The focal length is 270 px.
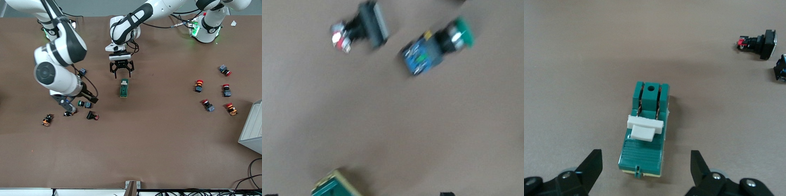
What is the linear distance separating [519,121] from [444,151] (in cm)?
11.1

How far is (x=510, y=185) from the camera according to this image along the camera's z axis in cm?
41.9

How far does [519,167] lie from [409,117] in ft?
0.607

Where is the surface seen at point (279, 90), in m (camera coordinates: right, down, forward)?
(-0.149, -0.010, 0.347)

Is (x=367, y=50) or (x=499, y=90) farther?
(x=499, y=90)

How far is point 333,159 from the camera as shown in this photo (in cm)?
38.6

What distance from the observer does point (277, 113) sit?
1.174ft

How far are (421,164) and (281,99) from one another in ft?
0.709

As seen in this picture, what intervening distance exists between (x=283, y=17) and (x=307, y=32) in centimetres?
3.2

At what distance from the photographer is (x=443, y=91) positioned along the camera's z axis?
360mm

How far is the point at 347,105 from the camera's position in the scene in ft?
1.179

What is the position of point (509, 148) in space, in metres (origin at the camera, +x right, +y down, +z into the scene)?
(0.166, 0.072, 0.396)

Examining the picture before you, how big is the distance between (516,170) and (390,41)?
26.7cm

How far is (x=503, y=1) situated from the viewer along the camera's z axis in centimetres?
32.5

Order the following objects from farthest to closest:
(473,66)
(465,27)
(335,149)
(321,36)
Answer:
(335,149)
(473,66)
(321,36)
(465,27)

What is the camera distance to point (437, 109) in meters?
0.368

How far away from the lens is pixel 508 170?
410mm

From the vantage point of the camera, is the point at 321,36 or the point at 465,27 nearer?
the point at 465,27

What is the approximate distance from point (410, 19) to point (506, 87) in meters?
0.154

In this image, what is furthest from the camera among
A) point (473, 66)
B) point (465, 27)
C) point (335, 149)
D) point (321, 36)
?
point (335, 149)

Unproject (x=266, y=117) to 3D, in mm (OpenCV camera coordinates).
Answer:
(-173, 27, 359)

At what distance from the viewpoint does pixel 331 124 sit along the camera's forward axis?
14.47 inches

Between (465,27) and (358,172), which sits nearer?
(465,27)
